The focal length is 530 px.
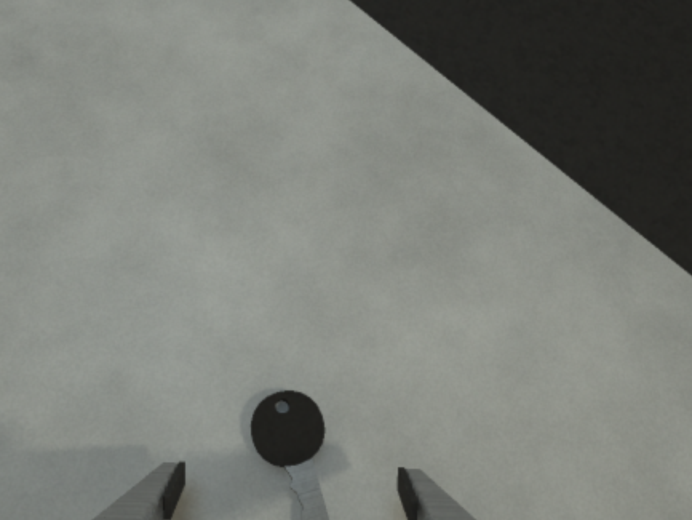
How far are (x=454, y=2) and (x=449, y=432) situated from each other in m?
0.188

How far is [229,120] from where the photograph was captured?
0.192 meters

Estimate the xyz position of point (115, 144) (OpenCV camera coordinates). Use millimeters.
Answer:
(-79, -39, 179)

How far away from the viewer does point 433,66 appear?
0.742 feet

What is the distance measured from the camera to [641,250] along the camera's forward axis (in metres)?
0.200

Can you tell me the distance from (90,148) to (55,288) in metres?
0.052

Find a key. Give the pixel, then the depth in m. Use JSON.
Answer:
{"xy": [294, 453], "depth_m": 0.142}

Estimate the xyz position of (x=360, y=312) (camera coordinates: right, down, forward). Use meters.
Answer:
(0.004, 0.017, 0.168)

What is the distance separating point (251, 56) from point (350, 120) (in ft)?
0.154

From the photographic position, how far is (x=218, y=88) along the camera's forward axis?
0.649 feet

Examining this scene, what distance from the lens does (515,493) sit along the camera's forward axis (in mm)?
152

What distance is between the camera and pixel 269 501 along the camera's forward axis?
0.452ft

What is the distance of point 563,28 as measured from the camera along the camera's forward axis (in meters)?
0.251

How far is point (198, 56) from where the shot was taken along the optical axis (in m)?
0.203
